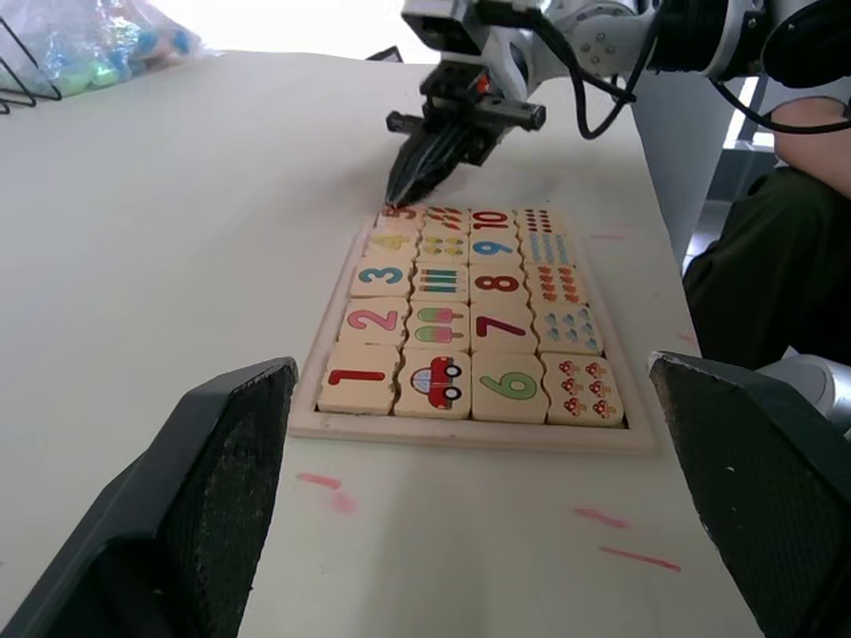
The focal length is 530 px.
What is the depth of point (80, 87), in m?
0.55
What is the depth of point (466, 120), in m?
0.34
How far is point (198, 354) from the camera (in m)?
0.21
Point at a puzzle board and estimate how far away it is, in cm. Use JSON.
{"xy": [468, 335], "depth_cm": 22.6}
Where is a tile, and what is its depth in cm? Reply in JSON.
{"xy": [432, 375], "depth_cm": 20.4}
